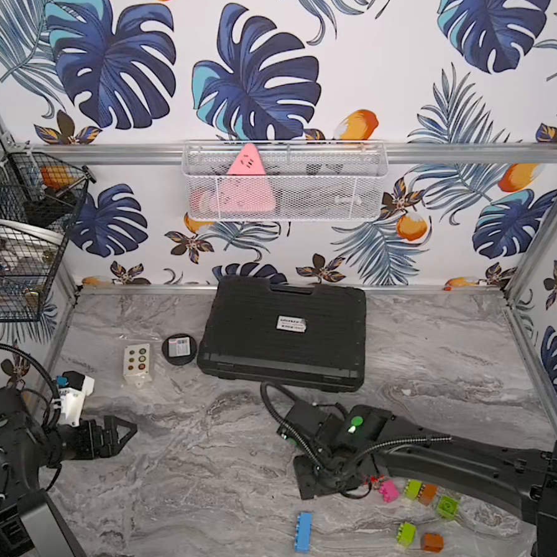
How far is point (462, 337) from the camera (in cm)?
115.0
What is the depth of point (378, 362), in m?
1.101
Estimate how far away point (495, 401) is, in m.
1.028
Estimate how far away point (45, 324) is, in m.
1.160
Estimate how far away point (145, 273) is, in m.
1.259
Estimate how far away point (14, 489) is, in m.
0.481
